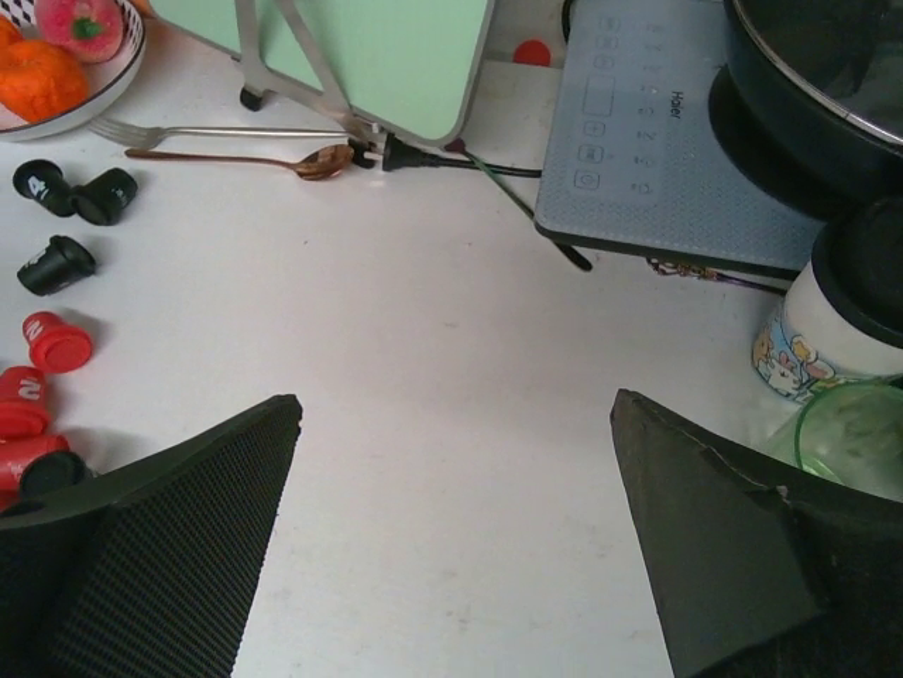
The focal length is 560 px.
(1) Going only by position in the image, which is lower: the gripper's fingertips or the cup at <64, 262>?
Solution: the gripper's fingertips
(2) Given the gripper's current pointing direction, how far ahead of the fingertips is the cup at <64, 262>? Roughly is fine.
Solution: 22cm
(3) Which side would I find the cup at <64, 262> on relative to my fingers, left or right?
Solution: left
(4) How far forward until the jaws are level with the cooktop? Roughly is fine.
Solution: 26cm
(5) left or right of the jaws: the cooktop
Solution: right
